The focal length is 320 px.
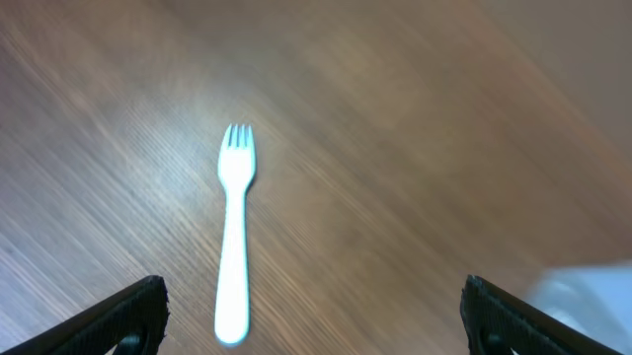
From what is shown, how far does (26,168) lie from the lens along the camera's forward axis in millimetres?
220

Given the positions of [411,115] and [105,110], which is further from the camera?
[411,115]

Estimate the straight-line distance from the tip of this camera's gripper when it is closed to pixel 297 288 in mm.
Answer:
151

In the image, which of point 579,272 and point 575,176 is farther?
point 575,176

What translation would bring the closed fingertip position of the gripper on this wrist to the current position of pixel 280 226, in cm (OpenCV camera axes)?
(-2.7, 0.3, 15.3)

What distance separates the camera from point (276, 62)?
0.29 meters

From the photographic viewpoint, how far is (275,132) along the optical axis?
0.27 metres

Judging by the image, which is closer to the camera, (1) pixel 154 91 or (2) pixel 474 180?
(1) pixel 154 91

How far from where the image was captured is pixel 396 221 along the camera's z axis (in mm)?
271

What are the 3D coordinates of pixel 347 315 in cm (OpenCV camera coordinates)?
(2.3, 10.3, 24.0)

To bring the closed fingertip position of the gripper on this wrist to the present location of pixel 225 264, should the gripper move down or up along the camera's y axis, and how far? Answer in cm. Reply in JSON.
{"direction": "down", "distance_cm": 2.8}

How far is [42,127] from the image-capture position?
0.23 meters

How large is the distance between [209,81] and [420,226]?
21.7 centimetres

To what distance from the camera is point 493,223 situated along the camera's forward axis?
0.29m

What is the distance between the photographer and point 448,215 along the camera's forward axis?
0.28 m

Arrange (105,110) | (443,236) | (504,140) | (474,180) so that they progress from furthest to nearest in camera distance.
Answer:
(504,140)
(474,180)
(443,236)
(105,110)

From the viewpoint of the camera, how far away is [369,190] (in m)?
0.27

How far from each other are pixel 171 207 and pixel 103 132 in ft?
0.25

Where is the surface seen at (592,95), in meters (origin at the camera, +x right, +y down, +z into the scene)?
(0.297, -0.090, 0.341)

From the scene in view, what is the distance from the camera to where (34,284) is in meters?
0.20

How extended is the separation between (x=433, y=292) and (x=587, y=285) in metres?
0.14

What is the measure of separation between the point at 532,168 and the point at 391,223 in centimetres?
17.0

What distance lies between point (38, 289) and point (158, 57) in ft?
0.62

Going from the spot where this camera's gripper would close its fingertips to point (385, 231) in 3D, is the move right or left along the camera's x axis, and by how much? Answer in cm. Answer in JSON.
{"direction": "right", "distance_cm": 5.8}

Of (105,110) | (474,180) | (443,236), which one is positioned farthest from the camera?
(474,180)

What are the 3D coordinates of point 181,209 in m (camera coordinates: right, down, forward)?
(-0.100, 0.023, 0.235)

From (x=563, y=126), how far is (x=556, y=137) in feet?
0.06
